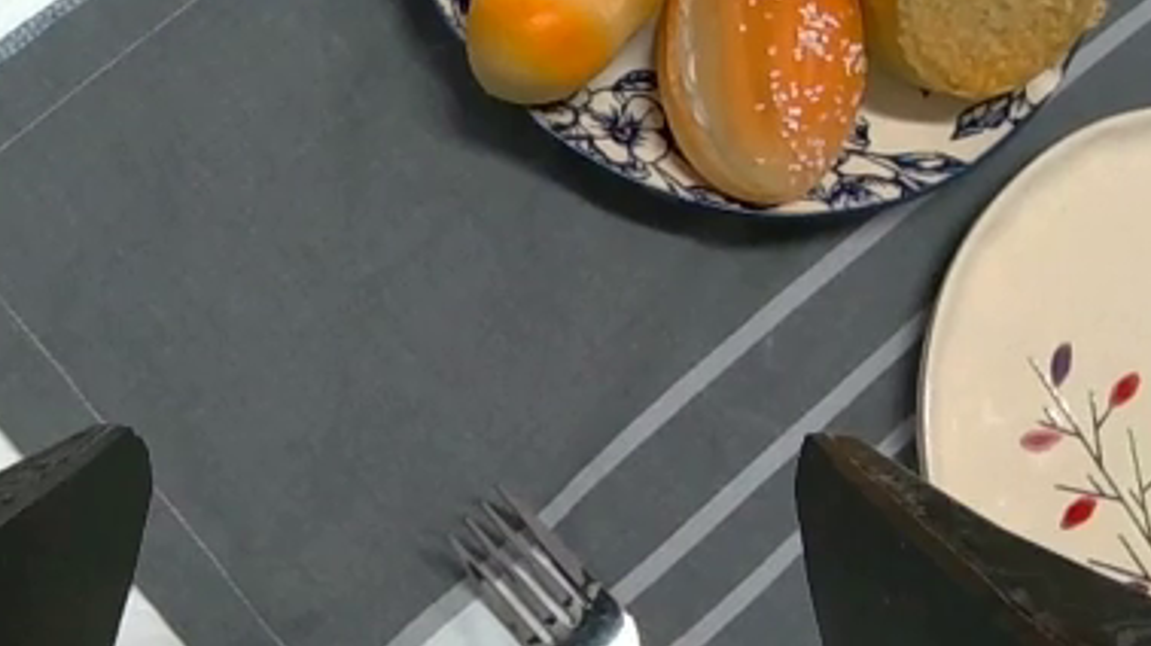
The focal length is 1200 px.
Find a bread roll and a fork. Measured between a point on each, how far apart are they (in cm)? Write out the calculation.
Bread roll: at (759, 50), depth ≈ 30.2 cm
Fork: at (528, 577), depth ≈ 31.8 cm
Gap across the image ≈ 14.8 cm
Depth gap = 31.8 − 30.2 = 1.6 cm
Straight-line distance = √(gap across the image² + depth gap²) = √(14.8² + 1.6²) = 14.9 cm
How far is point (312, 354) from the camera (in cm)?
32.1
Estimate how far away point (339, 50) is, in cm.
33.8
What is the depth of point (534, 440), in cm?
32.6
